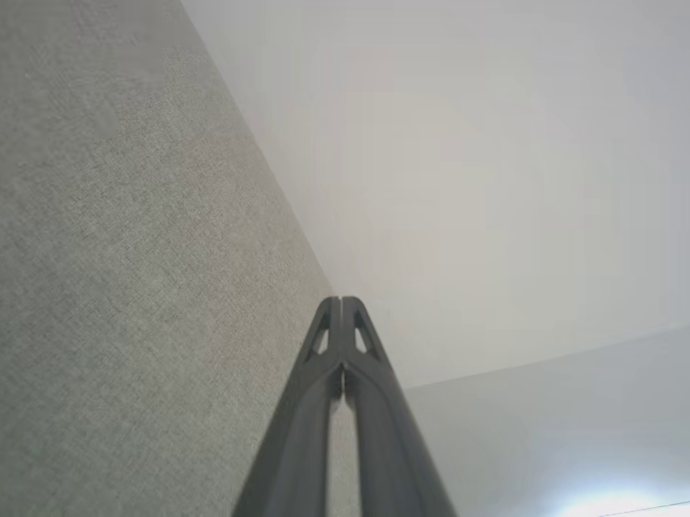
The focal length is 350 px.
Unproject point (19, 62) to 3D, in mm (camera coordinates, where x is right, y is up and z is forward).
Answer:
(-167, 100, 170)

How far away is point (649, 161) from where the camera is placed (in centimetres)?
50.3

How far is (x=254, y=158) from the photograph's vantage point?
0.398 metres

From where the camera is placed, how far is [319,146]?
573 millimetres

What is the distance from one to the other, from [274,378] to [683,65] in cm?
62.6

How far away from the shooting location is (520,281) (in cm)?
65.3

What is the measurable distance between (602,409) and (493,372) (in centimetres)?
26.3

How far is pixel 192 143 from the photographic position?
0.955ft

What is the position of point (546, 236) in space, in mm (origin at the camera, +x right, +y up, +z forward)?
(342, 37, 596)

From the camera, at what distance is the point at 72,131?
18.8 cm

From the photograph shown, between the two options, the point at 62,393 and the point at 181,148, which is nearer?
the point at 62,393

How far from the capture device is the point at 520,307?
684 millimetres

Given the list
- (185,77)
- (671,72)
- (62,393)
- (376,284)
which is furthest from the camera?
(376,284)

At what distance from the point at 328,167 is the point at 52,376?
0.497 meters

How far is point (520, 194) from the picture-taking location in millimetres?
564

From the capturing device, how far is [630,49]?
43.3cm

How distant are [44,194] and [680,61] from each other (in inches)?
26.63

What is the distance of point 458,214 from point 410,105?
7.84 inches

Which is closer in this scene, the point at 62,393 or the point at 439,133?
the point at 62,393

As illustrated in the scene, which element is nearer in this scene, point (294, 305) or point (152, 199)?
point (152, 199)

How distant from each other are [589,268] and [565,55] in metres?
0.357

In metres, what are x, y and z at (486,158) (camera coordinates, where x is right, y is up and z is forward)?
(0.219, 0.156, 0.545)

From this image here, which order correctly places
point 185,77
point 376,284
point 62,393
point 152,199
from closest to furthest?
point 62,393, point 152,199, point 185,77, point 376,284
